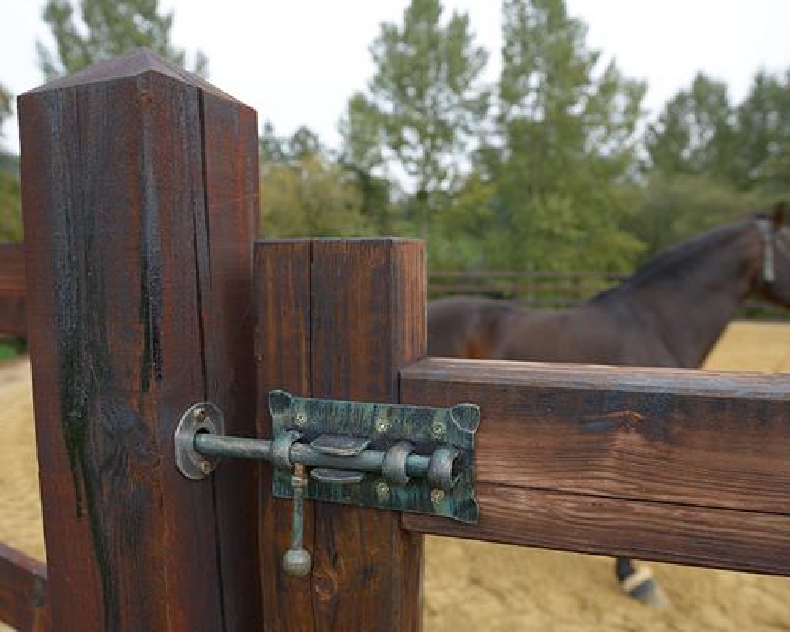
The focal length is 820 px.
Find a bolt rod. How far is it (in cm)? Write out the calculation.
Pixel: (302, 455)
Edges: (195, 443), (425, 468)
Apparent span = √((425 − 195)² + (468 − 443)²) = 231 px
Actual span ≈ 16.7 cm
Depth = focal length × actual span ÷ apparent span = 820 × 16.7 ÷ 231 = 59.3 cm
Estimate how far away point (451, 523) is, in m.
0.58
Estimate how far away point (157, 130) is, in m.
0.57
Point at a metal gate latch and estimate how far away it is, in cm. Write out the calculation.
Pixel: (346, 457)
Edges: (176, 444), (473, 466)
Apparent span = √((473 − 176)² + (466 − 444)²) = 298 px
Actual span ≈ 20.9 cm
Depth = focal length × actual span ÷ apparent span = 820 × 20.9 ÷ 298 = 57.5 cm
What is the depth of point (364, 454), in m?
0.56
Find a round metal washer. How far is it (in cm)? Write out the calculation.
Pixel: (187, 440)
Edges: (188, 477), (204, 402)
Apparent span = √((204 − 188)² + (477 − 402)²) = 77 px
Actual span ≈ 5.7 cm
Depth = focal length × actual span ÷ apparent span = 820 × 5.7 ÷ 77 = 60.7 cm
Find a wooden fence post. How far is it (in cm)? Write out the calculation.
Pixel: (142, 340)
Edges: (133, 56), (152, 629)
Apparent span = √((152 − 133)² + (629 − 56)²) = 573 px
Actual span ≈ 41.8 cm
Depth = focal length × actual span ÷ apparent span = 820 × 41.8 ÷ 573 = 59.8 cm
